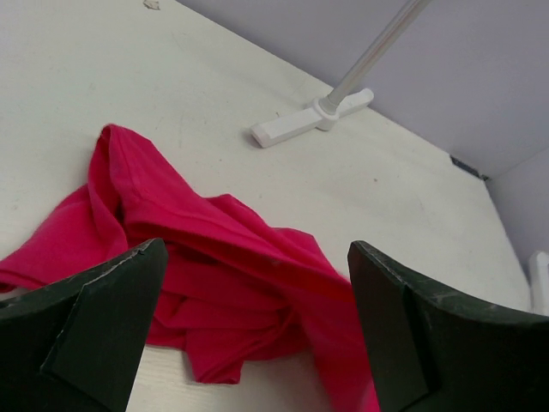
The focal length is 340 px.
left/right shift for the red cloth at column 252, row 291 - 0.4 in left
the red cloth offset from the gripper tips along pointing direction - 2.2 in
